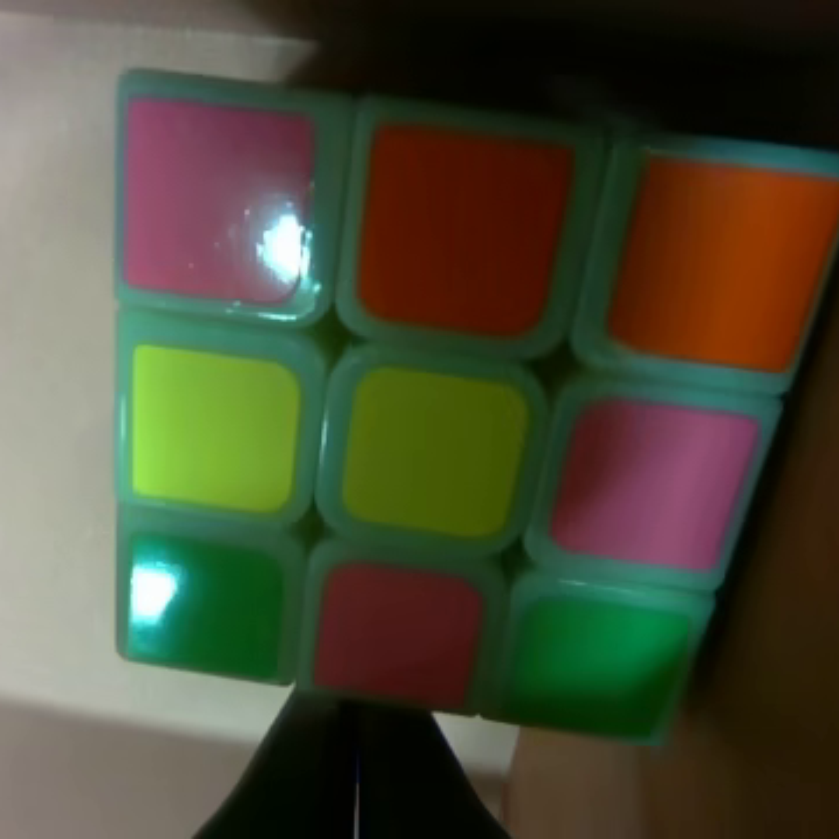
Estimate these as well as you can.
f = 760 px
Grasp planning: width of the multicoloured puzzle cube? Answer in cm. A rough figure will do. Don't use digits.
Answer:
Five centimetres.
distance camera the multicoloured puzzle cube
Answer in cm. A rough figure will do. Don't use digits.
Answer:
Seven centimetres.
